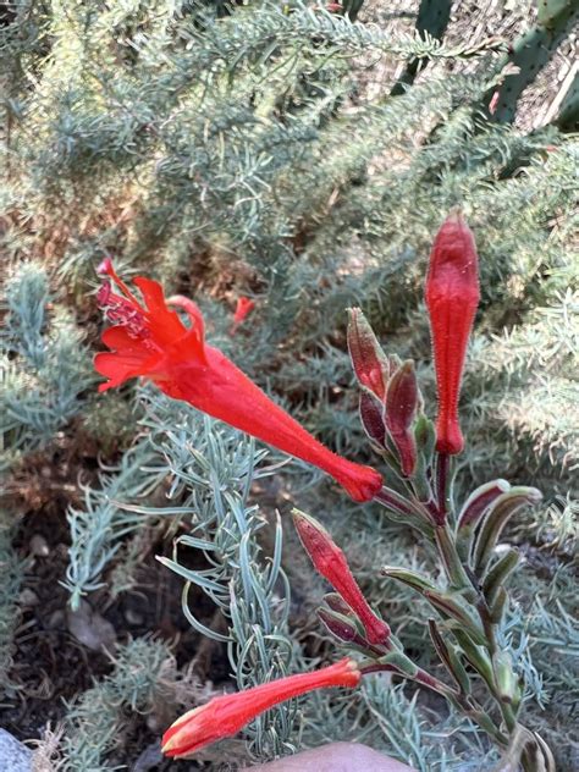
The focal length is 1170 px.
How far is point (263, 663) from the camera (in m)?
0.141
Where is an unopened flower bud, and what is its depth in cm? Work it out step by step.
Location: (338, 573)
Edges: (294, 509), (384, 641)
Span in pixels = sqrt((384 - 294)^2 + (641 - 509)^2) = 160 px
True span: about 1.7 cm
Depth = focal length * true span / span in pixels = 1170 * 1.7 / 160 = 12.4 cm
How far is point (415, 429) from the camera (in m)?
0.115
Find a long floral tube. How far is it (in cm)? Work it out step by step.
Location: (204, 375)
Edges: (99, 299), (373, 497)
Span in pixels = sqrt((373 - 99)^2 + (497 - 299)^2) = 338 px
True span: about 3.4 cm
Depth = focal length * true span / span in pixels = 1170 * 3.4 / 338 = 11.8 cm
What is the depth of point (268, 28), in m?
0.189
